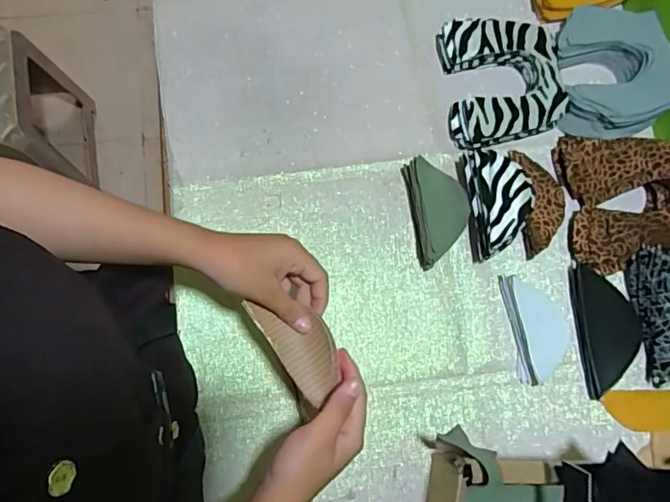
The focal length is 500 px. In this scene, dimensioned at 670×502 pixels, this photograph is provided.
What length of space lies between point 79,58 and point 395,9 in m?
1.071

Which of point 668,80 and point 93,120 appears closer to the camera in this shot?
point 668,80

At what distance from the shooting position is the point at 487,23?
0.626 m

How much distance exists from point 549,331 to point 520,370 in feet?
0.176

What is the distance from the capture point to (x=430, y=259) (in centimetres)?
54.8

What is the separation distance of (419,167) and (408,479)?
1.102 feet

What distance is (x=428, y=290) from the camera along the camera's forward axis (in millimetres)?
580

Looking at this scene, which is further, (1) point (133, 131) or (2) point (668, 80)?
(1) point (133, 131)

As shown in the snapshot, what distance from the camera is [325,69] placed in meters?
0.627

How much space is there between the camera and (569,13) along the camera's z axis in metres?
0.646

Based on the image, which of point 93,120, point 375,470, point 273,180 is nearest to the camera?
point 375,470

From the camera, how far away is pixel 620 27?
632mm

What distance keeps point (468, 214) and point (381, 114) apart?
16.9cm

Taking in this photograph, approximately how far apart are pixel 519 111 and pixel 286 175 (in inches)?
11.00

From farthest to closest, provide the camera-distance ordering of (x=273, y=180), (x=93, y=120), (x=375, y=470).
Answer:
(x=93, y=120) → (x=273, y=180) → (x=375, y=470)

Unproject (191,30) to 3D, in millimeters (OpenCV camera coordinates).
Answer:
(-182, -278, 616)

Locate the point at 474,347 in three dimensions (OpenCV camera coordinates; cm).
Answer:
(15.4, 10.8, 57.2)

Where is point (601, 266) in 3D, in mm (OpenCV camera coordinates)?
(298, 18, 591)

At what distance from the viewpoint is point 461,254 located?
23.31 inches

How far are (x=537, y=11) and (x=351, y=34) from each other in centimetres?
23.0

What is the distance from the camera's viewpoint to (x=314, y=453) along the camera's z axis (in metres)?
0.368

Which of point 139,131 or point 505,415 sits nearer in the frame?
point 505,415

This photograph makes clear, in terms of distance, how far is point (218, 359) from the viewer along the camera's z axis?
0.536 meters
